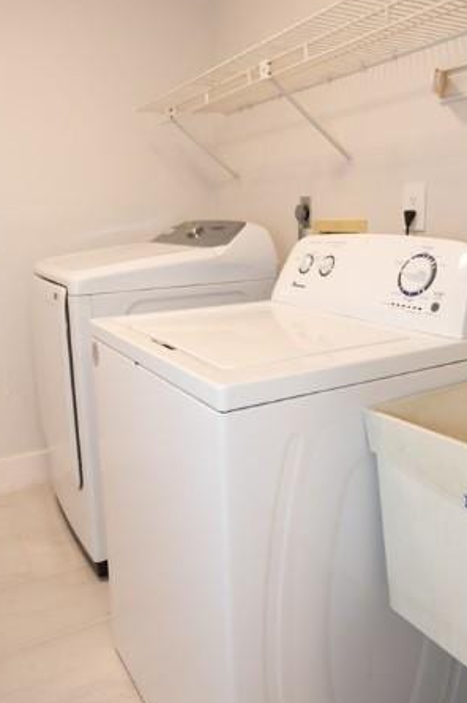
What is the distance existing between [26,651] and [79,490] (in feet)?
1.55

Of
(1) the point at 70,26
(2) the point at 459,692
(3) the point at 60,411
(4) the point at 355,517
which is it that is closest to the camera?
(4) the point at 355,517

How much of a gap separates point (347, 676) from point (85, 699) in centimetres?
74

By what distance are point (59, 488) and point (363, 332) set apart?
152cm

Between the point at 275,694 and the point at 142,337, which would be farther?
the point at 142,337

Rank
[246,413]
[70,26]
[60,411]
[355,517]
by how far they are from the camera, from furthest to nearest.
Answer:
[70,26] → [60,411] → [355,517] → [246,413]

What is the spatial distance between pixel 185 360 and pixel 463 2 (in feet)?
3.39

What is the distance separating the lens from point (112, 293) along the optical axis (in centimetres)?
175

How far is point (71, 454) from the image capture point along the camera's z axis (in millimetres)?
1899

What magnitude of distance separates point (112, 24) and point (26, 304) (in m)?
1.26

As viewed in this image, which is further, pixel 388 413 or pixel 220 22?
pixel 220 22

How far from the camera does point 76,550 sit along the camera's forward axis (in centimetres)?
212

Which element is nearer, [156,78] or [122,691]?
[122,691]

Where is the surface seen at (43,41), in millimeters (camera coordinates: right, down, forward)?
(-776, -1273, 2335)

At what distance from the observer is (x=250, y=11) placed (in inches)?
90.4

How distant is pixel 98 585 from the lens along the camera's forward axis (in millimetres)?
1919

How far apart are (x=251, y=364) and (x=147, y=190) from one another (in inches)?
74.6

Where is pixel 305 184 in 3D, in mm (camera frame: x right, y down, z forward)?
(270, -626, 2093)

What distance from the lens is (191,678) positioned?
1.10 meters

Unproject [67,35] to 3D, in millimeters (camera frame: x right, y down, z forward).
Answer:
(-690, -1320, 2369)

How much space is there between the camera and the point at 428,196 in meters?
1.57

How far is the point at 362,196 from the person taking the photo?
5.99 ft

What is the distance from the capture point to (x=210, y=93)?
2.26 metres
